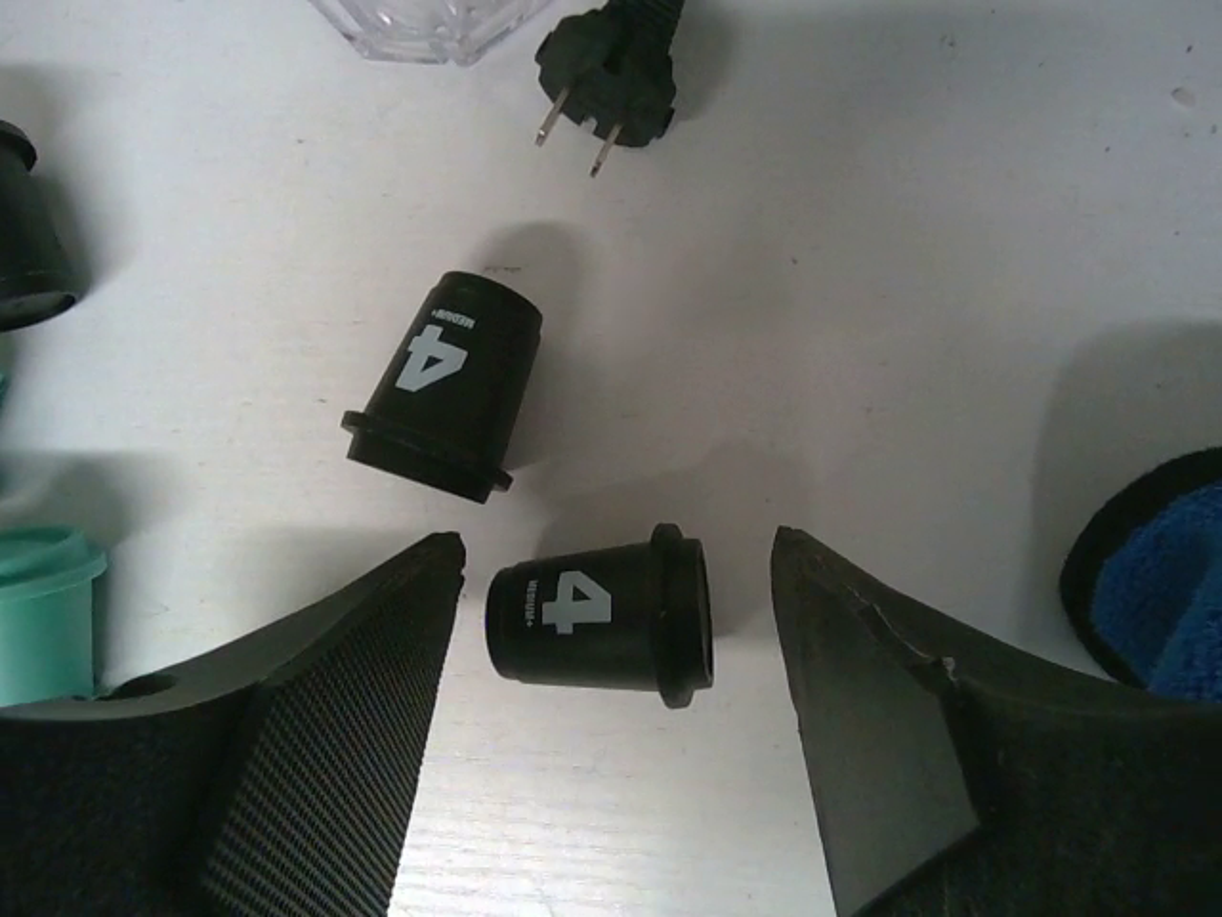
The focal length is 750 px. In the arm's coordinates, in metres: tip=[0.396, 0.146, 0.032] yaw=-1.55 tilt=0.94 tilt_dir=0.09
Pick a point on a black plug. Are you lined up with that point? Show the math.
Black plug: pixel (604, 62)
Spot straight below the gripper: (588, 553)
Offset right in the image ~ 0.004 m
Offset up in the image ~ 0.098 m
Image right, in the arm's axes = (cos(yaw), sin(yaw)) = (cos(-1.55), sin(-1.55)) = (0.021, -1.000)
Image up, in the arm's axes = (-sin(yaw), cos(yaw)) = (1.000, 0.021)
Move = offset right * image right + offset up * image up = 0.004 * (0.021, -1.000) + 0.098 * (1.000, 0.021) = (0.098, -0.002) m
Target = tip + move = (0.396, 0.146) + (0.098, -0.002) = (0.494, 0.144) m
Distance to move = sqrt(0.098**2 + (-0.002)**2) = 0.098 m
Lined up (within 0.02 m)? 0.098 >= 0.02, so no
